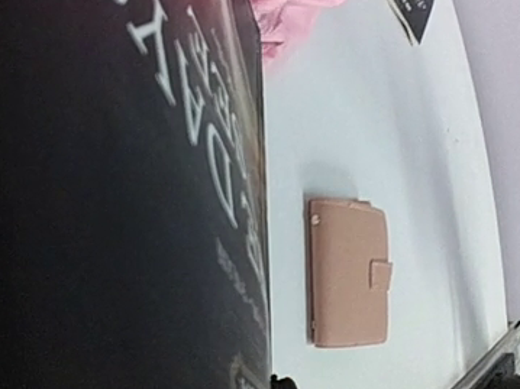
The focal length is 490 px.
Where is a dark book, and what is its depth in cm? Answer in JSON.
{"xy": [36, 294], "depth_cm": 4.4}
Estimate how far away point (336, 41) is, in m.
0.43
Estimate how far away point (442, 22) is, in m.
0.67
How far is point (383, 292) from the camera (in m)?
0.35
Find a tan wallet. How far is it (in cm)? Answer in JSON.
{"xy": [348, 243], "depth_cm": 33.8}
